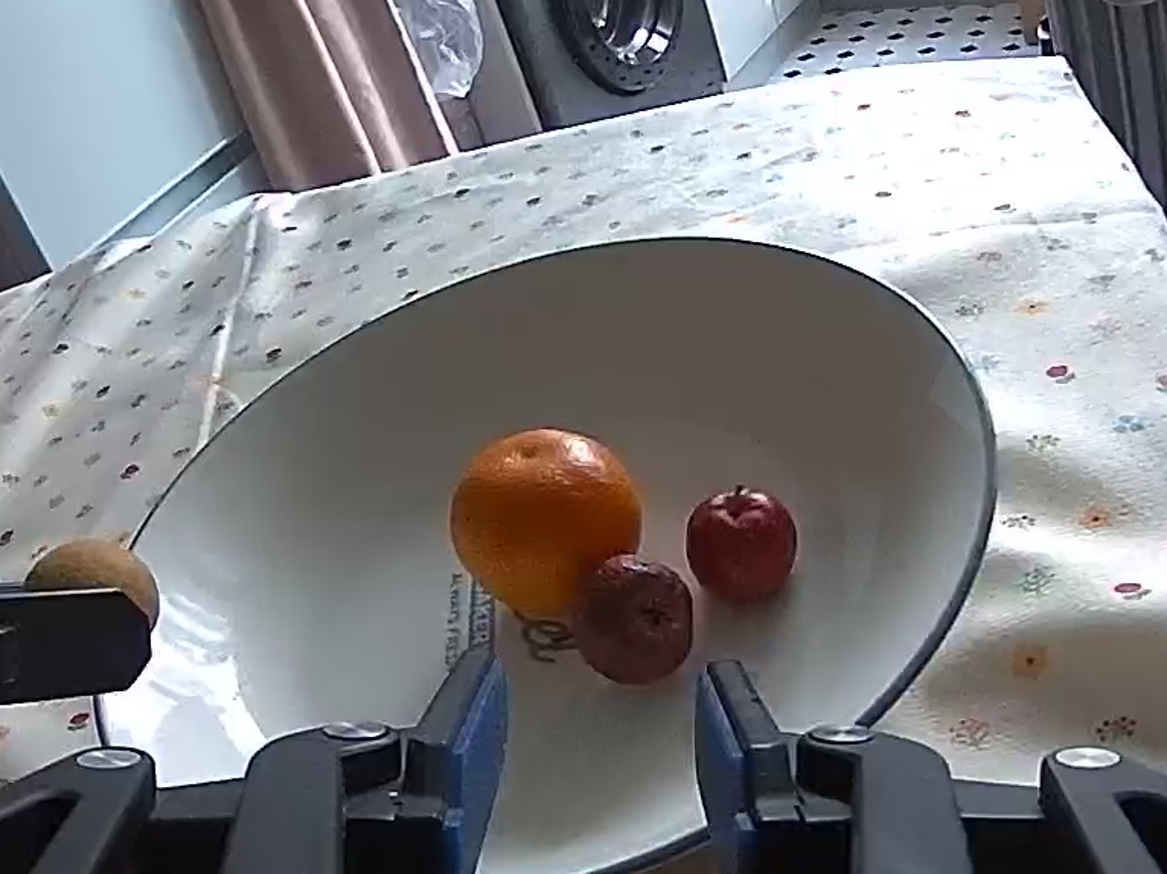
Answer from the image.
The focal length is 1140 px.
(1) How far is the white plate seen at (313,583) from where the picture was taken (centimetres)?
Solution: 28.6 centimetres
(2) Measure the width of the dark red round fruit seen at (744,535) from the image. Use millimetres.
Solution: 24 millimetres
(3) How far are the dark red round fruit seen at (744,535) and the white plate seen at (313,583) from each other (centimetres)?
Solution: 11.7 centimetres
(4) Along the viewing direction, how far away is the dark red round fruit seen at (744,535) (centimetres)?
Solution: 23.4 centimetres
